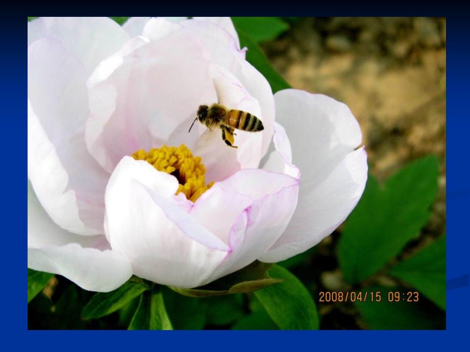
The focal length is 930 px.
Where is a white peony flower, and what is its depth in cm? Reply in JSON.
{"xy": [178, 191], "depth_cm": 22.7}
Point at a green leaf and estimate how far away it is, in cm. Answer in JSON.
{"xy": [387, 219], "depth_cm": 29.6}
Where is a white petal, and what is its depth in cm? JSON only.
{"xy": [61, 140], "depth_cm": 22.8}
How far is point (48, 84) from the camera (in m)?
0.22
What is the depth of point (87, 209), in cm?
23.3
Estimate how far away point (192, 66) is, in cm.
23.5
